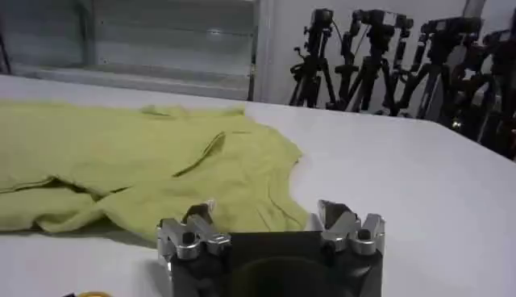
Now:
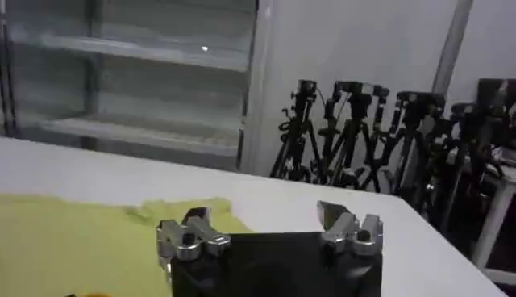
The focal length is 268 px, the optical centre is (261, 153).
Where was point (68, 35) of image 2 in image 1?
out of view
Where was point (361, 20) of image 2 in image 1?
out of view
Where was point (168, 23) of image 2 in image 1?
out of view
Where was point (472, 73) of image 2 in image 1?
out of view
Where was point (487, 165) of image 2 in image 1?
out of view
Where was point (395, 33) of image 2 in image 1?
out of view
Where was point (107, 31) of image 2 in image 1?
out of view
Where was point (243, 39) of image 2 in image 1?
out of view
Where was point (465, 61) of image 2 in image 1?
out of view
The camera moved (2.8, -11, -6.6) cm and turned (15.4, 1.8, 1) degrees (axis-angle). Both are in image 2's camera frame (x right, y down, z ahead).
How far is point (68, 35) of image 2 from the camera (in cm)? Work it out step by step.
In image 1: out of view, so can't triangulate
Estimated depth ≈ 130.1 cm
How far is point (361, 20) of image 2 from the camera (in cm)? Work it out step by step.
In image 1: out of view, so can't triangulate
Estimated depth ≈ 156.0 cm
